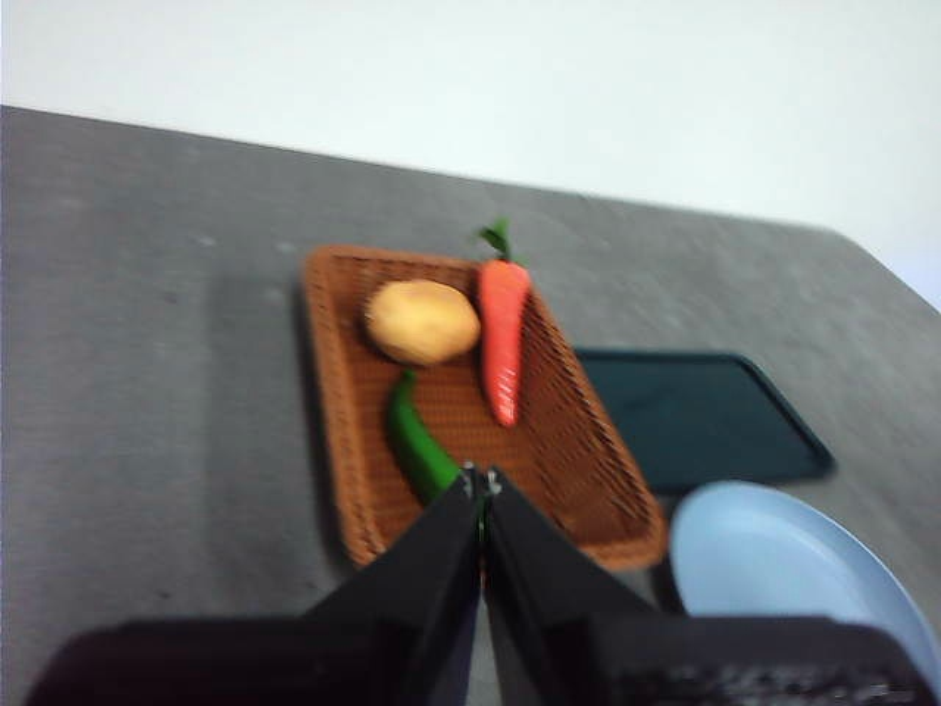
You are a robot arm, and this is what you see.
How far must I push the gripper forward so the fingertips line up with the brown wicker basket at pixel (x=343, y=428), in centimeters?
The brown wicker basket at pixel (x=343, y=428) is 22.6 cm ahead.
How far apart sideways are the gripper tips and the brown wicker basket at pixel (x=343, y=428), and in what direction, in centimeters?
Around 7.9 cm left.
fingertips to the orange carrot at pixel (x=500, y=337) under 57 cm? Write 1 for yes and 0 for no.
1
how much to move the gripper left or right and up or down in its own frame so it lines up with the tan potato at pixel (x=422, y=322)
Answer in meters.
The alignment correction needed for the tan potato at pixel (x=422, y=322) in the tool frame is 0.042 m left and 0.073 m down.
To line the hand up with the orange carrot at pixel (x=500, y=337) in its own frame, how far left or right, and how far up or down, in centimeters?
To line the gripper up with the orange carrot at pixel (x=500, y=337) in its own frame, it should move 1.5 cm right and 9.5 cm down.
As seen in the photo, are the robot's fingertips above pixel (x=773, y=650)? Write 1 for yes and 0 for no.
1.
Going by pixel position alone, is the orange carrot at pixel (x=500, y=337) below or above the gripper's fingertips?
In the image, the orange carrot at pixel (x=500, y=337) is above the gripper's fingertips.
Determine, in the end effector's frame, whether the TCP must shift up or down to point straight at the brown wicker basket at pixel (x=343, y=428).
For pointing at the brown wicker basket at pixel (x=343, y=428), the required vertical shift in the gripper frame is down.
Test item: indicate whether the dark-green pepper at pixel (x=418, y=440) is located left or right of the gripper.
It's left for the dark-green pepper at pixel (x=418, y=440).
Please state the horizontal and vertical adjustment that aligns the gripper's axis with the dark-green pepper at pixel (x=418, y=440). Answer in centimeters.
In the gripper frame, pointing the fingers straight at the dark-green pepper at pixel (x=418, y=440) calls for a shift of 4.0 cm left and 12.8 cm down.
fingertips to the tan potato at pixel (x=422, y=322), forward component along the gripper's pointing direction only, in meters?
Still 0.336 m.
